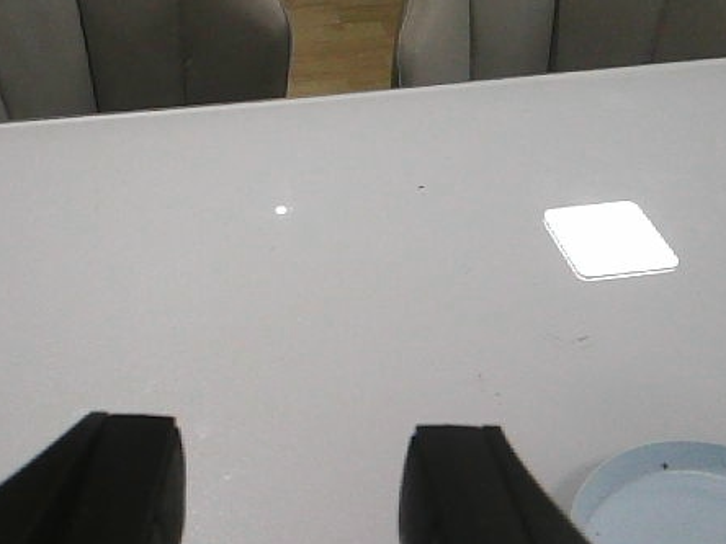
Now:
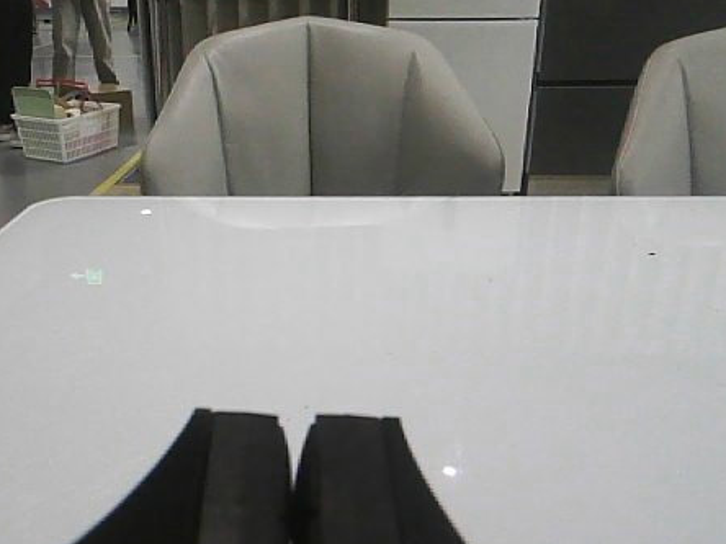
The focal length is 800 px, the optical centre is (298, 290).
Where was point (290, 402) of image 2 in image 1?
hidden
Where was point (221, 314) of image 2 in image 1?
[7, 335]
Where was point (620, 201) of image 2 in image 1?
[395, 94]
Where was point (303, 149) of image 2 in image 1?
[72, 13]
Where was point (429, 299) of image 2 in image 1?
[216, 282]
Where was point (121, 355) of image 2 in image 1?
out of view
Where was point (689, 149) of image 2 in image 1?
[469, 2]
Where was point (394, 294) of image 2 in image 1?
[183, 278]
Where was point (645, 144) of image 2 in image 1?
[426, 7]
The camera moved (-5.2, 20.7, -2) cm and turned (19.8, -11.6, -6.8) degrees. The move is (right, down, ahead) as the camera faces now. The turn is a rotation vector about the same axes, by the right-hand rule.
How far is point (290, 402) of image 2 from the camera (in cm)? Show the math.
Match in image 1: hidden, so can't triangulate
Depth ≈ 49.3 cm
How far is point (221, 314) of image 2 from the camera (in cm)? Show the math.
Match in image 1: (7, 335)
Lens distortion: small
Corrected for the turn = (7, 335) rotated by (-19.8, 11.6, 6.8) degrees = (147, 592)
Shift in y = 592 − 314 = 278 px
Pixels from centre = 592 − 290 = 302 px
Depth = (focal length × move down − pixels from centre × move ahead) ÷ shift = (800 × 20.7 − 302 × (-2)) ÷ 278 = (16560 − (-604)) ÷ 278 = 17164 ÷ 278 = 61.7 cm
